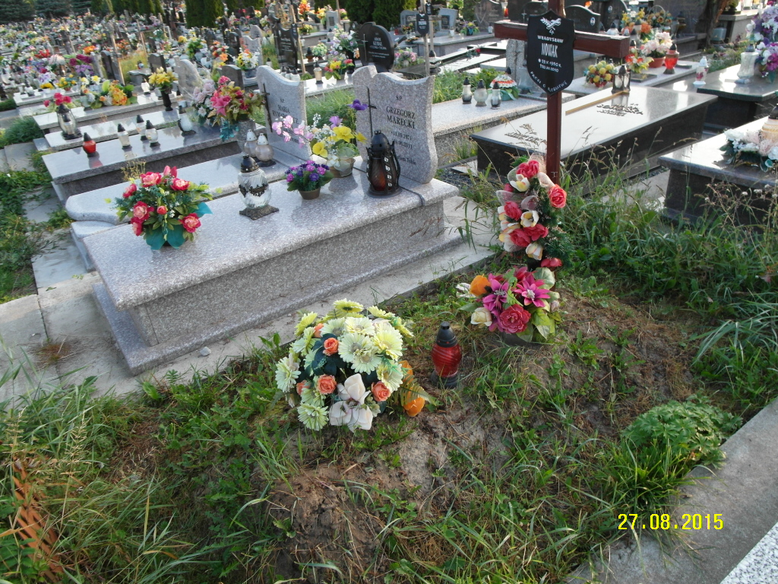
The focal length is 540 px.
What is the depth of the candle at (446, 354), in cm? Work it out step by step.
Edges: (446, 321), (446, 387)
Actual size ≈ 24.7 cm
Size in the image = 387 − 321 = 66 px
Depth = focal length × actual size ÷ size in the image = 540 × 24.7 ÷ 66 = 202.1 cm
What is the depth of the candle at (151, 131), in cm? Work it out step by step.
Edges: (148, 119), (153, 146)
Actual size ≈ 25.6 cm
Size in the image = √((153 − 148)² + (146 − 119)²) = 27 px
Depth = focal length × actual size ÷ size in the image = 540 × 25.6 ÷ 27 = 512.0 cm
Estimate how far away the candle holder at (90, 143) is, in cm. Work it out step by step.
Edges: (87, 133), (87, 156)
Actual size ≈ 19.7 cm
Size in the image = 156 − 133 = 23 px
Depth = focal length × actual size ÷ size in the image = 540 × 19.7 ÷ 23 = 462.5 cm
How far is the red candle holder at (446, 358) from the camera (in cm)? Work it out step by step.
Edges: (446, 321), (446, 387)
Actual size ≈ 24.6 cm
Size in the image = 387 − 321 = 66 px
Depth = focal length × actual size ÷ size in the image = 540 × 24.6 ÷ 66 = 201.3 cm
